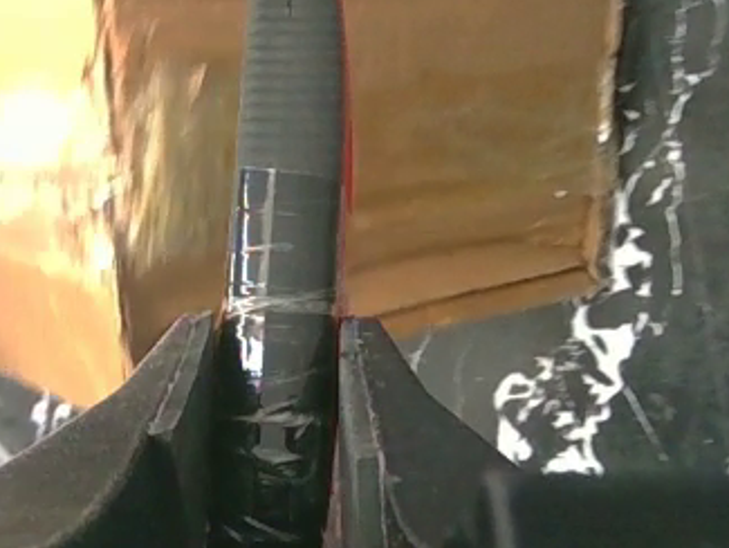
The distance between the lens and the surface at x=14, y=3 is 10.4 inches.
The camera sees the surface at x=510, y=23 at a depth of 12.7 inches.
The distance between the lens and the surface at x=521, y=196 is 13.4 inches.
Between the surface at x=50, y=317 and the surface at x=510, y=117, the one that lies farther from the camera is the surface at x=510, y=117.
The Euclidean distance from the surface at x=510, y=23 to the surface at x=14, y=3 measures 6.2 inches.
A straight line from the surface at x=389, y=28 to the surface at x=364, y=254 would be 2.7 inches long.
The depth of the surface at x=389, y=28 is 11.4 inches.
